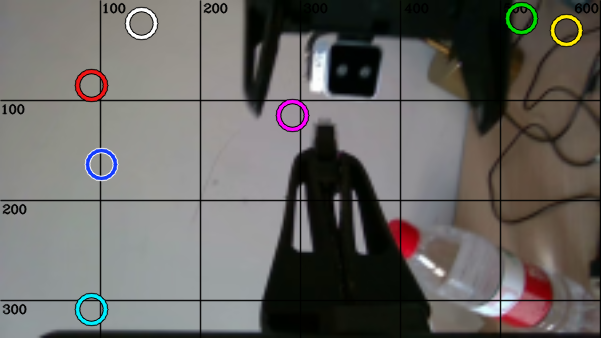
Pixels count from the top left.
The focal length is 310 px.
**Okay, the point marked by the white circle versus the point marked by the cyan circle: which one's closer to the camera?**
The point marked by the cyan circle, I think.

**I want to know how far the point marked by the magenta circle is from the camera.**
The camera is 18.8 inches from the point marked by the magenta circle.

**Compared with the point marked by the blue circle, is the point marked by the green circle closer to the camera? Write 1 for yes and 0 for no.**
0

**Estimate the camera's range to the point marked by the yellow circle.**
That's 17.6 inches.

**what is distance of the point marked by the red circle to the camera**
About 16.0 inches from the camera.

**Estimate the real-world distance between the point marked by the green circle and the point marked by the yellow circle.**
roughly 5.0 inches

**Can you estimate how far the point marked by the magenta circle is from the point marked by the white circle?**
Somewhere around 10.5 inches.

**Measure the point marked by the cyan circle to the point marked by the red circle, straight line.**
I'd say 11.2 inches.

